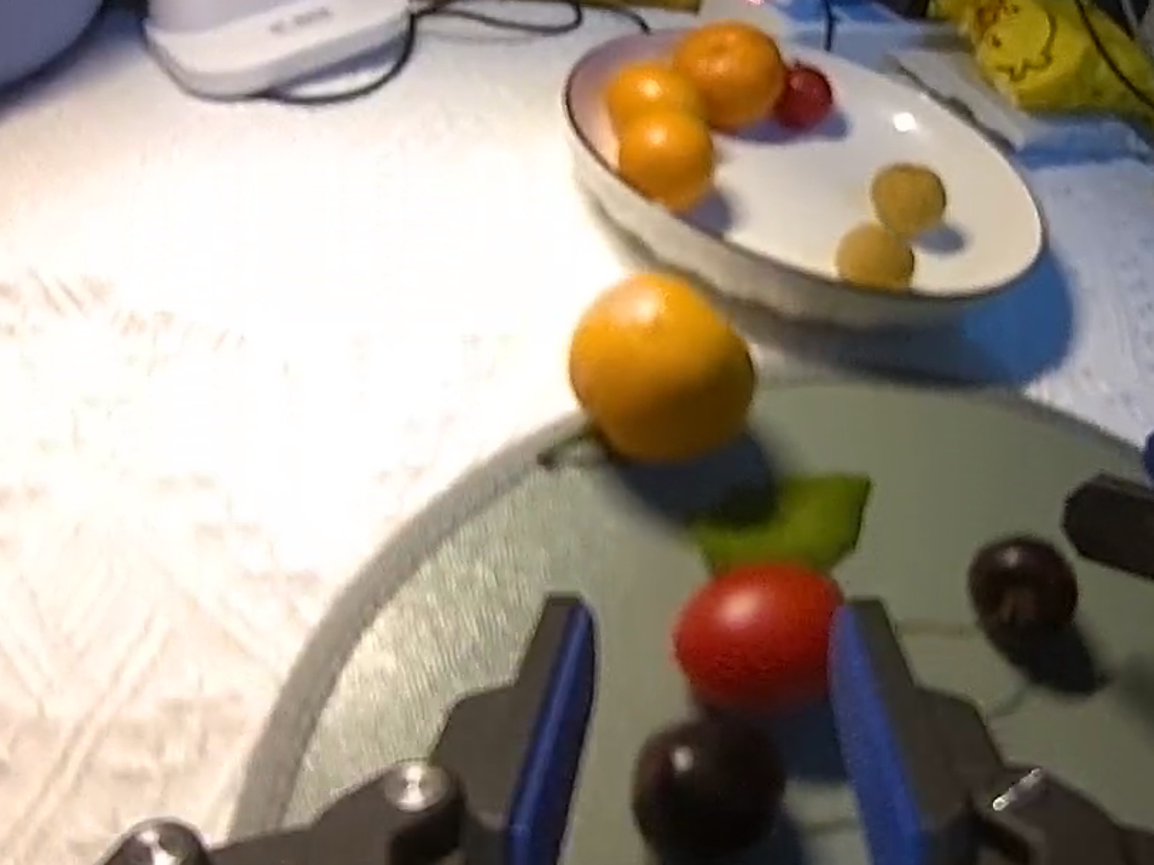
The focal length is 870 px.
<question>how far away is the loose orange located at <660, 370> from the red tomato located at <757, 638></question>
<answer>about 6.0 centimeters</answer>
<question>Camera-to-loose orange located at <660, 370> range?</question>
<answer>about 18.2 centimeters</answer>
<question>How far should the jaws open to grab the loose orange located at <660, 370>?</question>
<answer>about 3.7 centimeters</answer>
